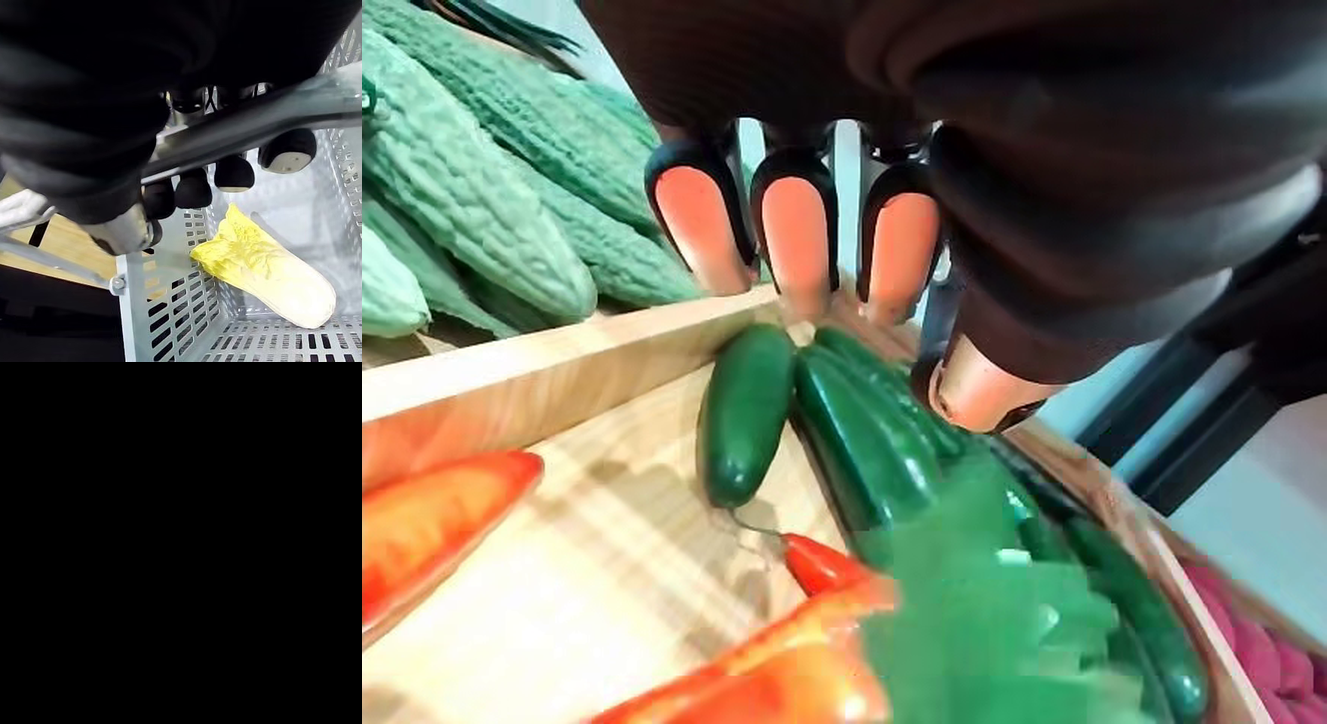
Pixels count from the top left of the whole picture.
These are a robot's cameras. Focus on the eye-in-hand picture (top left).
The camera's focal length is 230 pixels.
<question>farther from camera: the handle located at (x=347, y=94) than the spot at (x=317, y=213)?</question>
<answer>No</answer>
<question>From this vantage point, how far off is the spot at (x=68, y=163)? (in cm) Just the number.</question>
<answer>5.7</answer>
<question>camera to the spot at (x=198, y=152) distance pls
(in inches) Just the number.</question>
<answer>3.5</answer>
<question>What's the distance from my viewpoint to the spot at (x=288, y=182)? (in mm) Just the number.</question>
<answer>343</answer>
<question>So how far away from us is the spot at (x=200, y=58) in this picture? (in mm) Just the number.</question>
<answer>62</answer>
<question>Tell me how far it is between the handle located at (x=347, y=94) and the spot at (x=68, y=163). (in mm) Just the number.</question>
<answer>83</answer>
